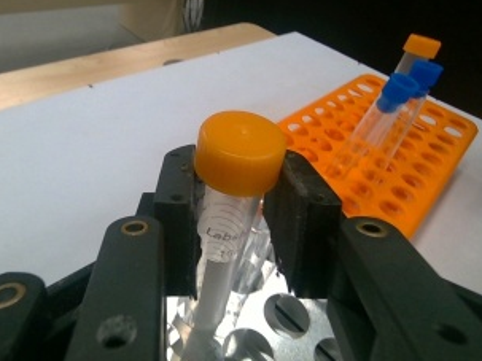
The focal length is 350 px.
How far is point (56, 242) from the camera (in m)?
0.228
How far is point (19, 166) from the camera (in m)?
0.274
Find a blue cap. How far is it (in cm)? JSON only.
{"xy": [400, 88], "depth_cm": 19.1}
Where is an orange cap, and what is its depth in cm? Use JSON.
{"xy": [241, 147], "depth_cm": 8.5}
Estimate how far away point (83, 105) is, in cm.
34.7
